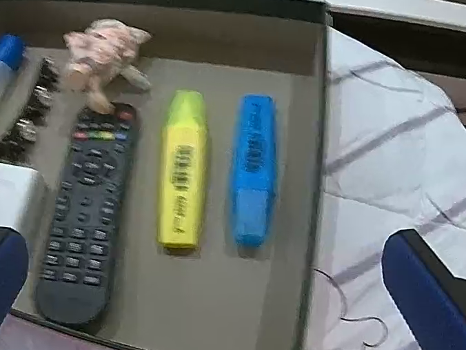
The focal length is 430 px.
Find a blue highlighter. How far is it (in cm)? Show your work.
Pixel: (253, 149)
Opposite edges: (232, 169), (276, 172)
Size in pixels = sqrt((276 - 232)^2 + (172 - 169)^2) = 44 px
Real size: about 2.6 cm
Distance from the camera = focal length * real size / size in pixels = 430 * 2.6 / 44 = 25.4 cm
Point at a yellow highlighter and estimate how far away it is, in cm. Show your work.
Pixel: (184, 161)
Opposite edges: (160, 169), (206, 171)
Size in pixels = sqrt((206 - 160)^2 + (171 - 169)^2) = 46 px
Real size: about 2.7 cm
Distance from the camera = focal length * real size / size in pixels = 430 * 2.7 / 46 = 25.2 cm
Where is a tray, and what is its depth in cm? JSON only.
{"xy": [223, 308], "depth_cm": 21.4}
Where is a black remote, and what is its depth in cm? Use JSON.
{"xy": [80, 245], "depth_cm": 22.1}
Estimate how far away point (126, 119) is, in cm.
27.7
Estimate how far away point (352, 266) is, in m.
0.223
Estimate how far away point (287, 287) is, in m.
0.213
